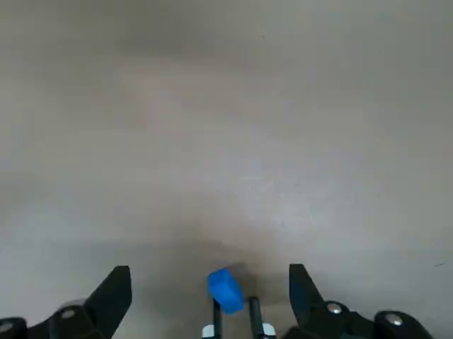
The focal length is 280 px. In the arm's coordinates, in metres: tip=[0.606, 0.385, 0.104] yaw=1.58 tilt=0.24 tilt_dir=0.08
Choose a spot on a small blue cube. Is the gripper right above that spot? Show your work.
Small blue cube: pixel (224, 287)
Spot straight below the gripper: (216, 192)
Error right in the image ~ 0.005 m
Error up in the image ~ -0.086 m
Image right, in the arm's axes = (cos(yaw), sin(yaw)) = (cos(1.58), sin(1.58)) = (-0.009, 1.000)
Image up, in the arm's axes = (-sin(yaw), cos(yaw)) = (-1.000, -0.009)
Move = error right * image right + error up * image up = 0.005 * (-0.009, 1.000) + (-0.086) * (-1.000, -0.009) = (0.086, 0.006) m
New position = tip + move = (0.606, 0.385) + (0.086, 0.006) = (0.692, 0.391) m
Distance to move = sqrt(0.086**2 + 0.006**2) = 0.086 m
Lined up (within 0.02 m)? 0.086 >= 0.02, so no
